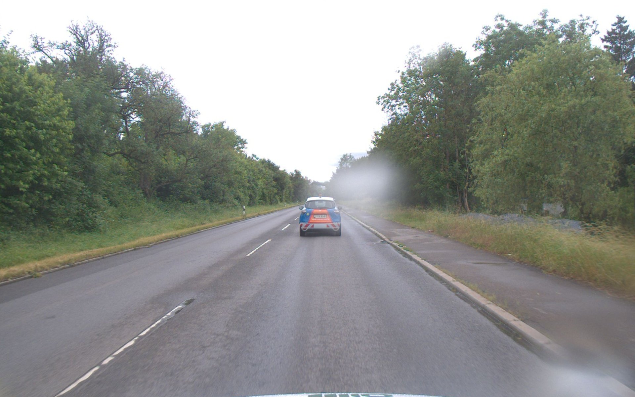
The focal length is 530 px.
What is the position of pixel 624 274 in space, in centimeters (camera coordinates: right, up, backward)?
(464, -116, -820)

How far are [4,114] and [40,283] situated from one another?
9.02 m

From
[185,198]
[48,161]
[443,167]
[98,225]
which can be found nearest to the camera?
[48,161]

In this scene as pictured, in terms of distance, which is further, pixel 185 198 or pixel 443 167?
pixel 185 198

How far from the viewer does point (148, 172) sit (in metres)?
32.6

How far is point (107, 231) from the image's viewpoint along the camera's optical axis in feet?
78.1

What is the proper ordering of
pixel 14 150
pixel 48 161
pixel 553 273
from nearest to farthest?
pixel 553 273, pixel 14 150, pixel 48 161

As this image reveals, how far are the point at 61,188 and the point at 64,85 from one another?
5718 millimetres

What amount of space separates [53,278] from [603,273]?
415 inches

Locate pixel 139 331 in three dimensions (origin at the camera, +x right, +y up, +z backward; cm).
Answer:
(-211, -149, -613)

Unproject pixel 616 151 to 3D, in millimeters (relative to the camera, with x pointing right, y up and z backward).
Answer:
(8900, 1269, -16164)

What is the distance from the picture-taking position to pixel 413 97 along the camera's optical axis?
126 ft

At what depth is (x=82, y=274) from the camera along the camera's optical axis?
1181 centimetres

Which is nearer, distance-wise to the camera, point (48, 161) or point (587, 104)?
point (587, 104)

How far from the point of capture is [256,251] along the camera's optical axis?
15.1 m

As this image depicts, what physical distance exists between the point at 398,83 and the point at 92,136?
83.1 feet

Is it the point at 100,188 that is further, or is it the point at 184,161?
the point at 184,161

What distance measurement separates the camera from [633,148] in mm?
18265

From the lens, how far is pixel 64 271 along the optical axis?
12297 millimetres

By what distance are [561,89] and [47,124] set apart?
18085mm

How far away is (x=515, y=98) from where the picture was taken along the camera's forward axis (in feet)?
56.1

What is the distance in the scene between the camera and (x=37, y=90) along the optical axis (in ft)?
58.8

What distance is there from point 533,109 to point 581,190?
9.25ft
